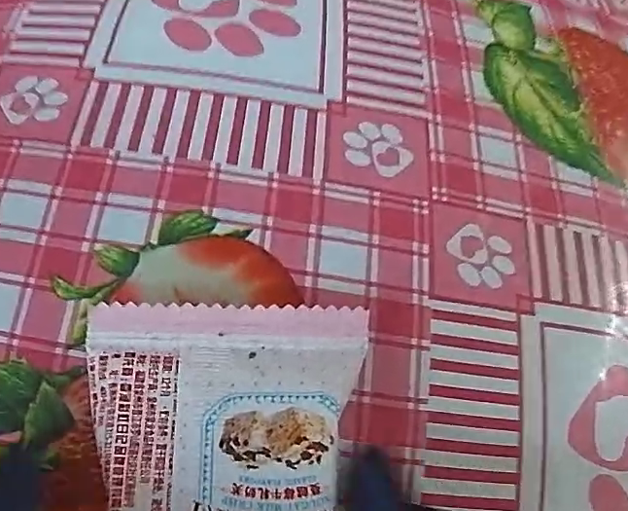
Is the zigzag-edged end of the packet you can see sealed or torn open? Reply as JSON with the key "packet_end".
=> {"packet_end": "sealed"}
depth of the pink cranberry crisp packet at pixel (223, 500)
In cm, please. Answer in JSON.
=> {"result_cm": 9.8}
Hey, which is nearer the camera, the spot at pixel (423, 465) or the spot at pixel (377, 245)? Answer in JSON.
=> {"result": "spot at pixel (423, 465)"}
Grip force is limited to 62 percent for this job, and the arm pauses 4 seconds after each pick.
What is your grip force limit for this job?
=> My grip force limit is 62 percent.
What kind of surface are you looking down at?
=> It is a surface with a pink and white checked covering, printed with strawberries and paw prints.
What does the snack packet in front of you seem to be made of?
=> It seems to be made of thin plastic film.
